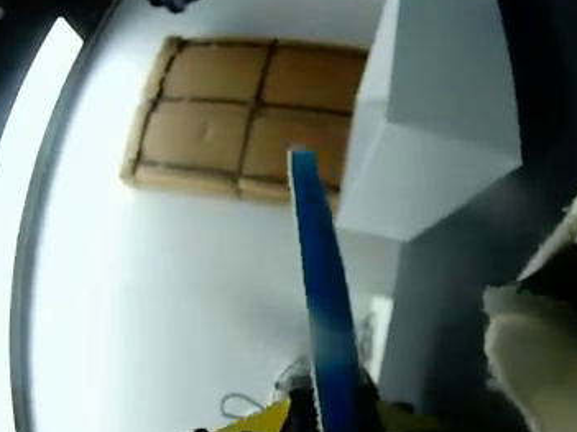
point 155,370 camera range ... 142.6 cm
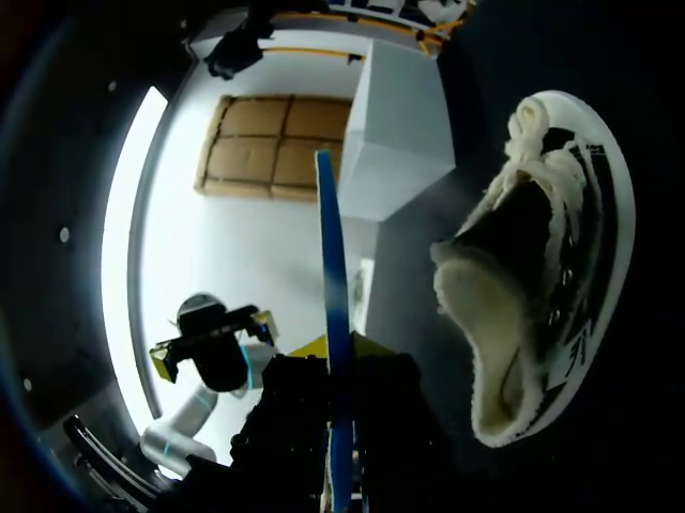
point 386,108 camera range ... 27.4 cm
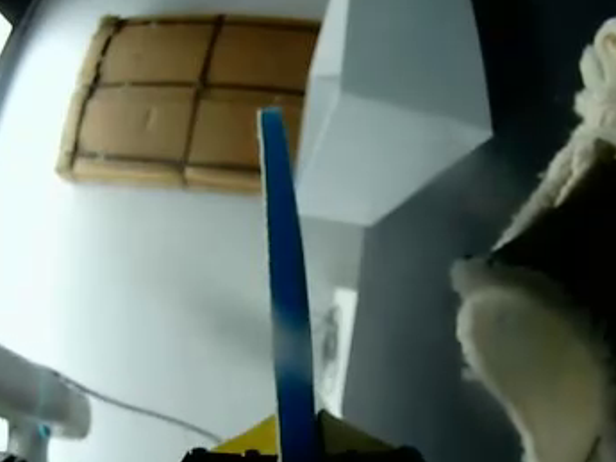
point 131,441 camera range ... 129.6 cm
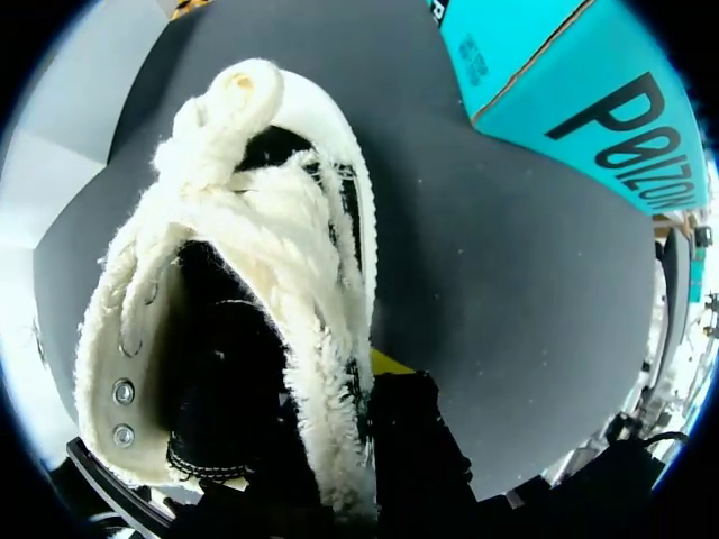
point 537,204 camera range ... 12.9 cm
